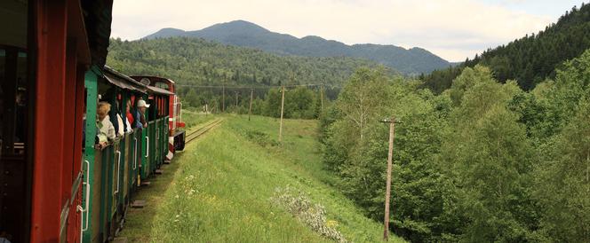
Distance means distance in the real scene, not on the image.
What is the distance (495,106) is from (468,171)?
708 centimetres

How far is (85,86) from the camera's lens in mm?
5191

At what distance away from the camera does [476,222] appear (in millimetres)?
27516

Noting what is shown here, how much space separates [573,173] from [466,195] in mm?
5467

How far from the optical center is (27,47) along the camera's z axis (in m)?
2.06

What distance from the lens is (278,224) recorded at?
40.8ft

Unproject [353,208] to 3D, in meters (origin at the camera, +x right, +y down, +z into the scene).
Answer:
(3.57, 5.37, 30.66)

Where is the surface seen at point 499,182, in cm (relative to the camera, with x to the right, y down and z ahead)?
(1176, 350, 2867)

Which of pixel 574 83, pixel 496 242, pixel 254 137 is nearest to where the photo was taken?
pixel 496 242

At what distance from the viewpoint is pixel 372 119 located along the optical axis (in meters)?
43.8

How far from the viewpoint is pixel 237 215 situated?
1137 cm

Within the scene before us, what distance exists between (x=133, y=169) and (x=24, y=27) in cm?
922

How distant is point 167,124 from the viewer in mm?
18812

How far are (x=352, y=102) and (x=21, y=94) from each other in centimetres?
4669

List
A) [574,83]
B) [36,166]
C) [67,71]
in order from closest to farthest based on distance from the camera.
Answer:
1. [36,166]
2. [67,71]
3. [574,83]

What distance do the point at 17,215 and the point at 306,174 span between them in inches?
1482

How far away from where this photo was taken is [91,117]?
17.3 ft

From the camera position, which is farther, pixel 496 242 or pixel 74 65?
pixel 496 242

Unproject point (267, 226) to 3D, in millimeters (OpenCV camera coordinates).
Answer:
(-658, 2476, 11742)

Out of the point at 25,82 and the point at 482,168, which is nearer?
the point at 25,82

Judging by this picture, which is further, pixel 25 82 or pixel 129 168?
pixel 129 168

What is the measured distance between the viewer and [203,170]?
1714 centimetres

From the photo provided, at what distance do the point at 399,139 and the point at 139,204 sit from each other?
74.7ft
